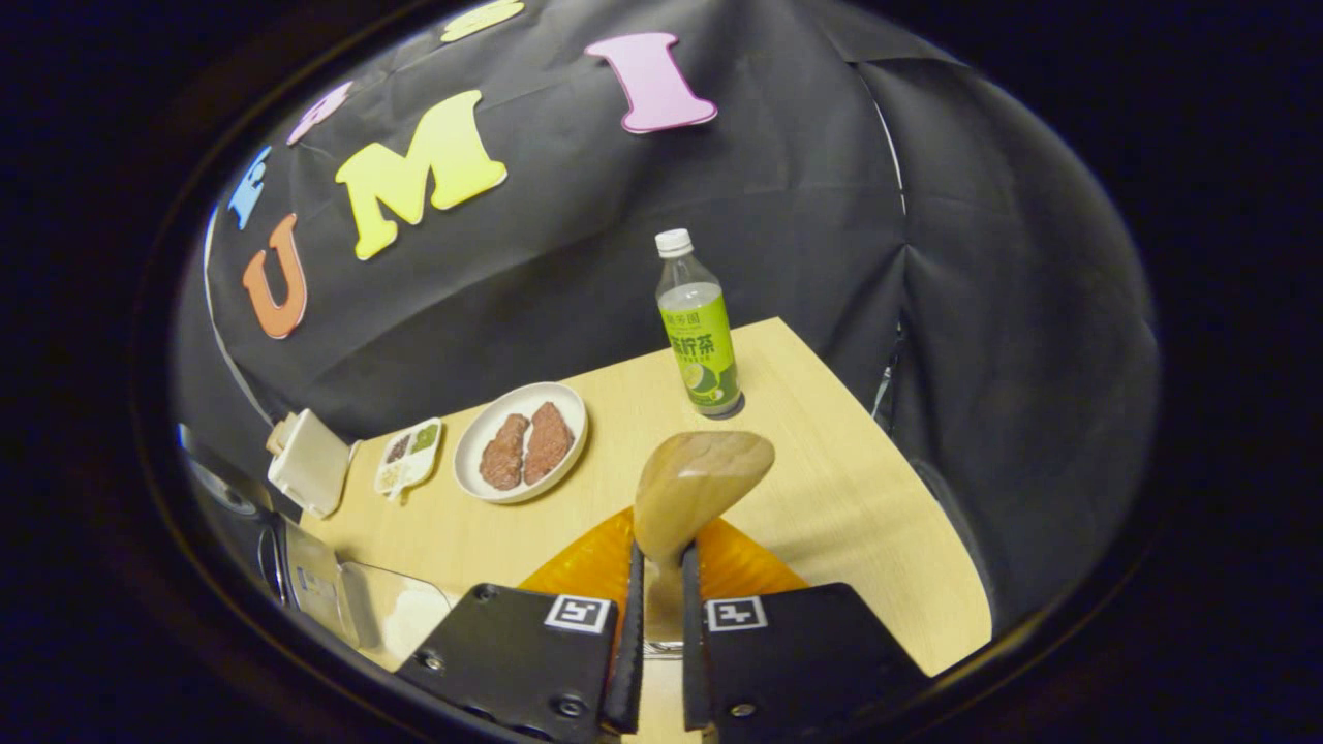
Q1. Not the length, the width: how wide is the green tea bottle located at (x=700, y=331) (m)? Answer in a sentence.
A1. To grasp the green tea bottle located at (x=700, y=331), the gripper must open about 0.058 m.

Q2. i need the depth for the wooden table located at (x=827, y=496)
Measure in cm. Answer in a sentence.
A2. In camera coordinates, the wooden table located at (x=827, y=496) has a depth of 24.3 cm.

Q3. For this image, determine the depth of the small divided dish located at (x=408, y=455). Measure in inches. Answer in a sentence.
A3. The distance from the camera to the small divided dish located at (x=408, y=455) is 16.6 in.

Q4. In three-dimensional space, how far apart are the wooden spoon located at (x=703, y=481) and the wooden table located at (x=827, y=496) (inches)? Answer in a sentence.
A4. Measured in 3D, the distance from the wooden spoon located at (x=703, y=481) to the wooden table located at (x=827, y=496) is 8.9 in.

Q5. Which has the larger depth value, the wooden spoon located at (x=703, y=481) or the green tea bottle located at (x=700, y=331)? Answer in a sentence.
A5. Of the pair the wooden spoon located at (x=703, y=481) and the green tea bottle located at (x=700, y=331), the one farther out is the green tea bottle.

